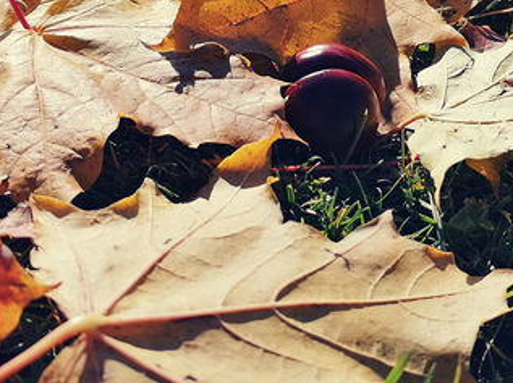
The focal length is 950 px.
Compare the depth of the surface at 355,152 and the surface at 25,228. Which is farther?
The surface at 355,152.
Give the depth of the chestnut located at 335,62 relative to the camera. Roughly is fine.
Depth: 31 cm.
For this photo, is the surface at 478,236 or the surface at 309,336 closer to the camera?
It's the surface at 309,336.
The chestnut located at 335,62 to the surface at 478,236, how far? Roughly is fine.
Estimated: 7 cm.
Distance from the surface at 25,228 to the surface at 309,336? Roughly is fine.
Around 9 cm.
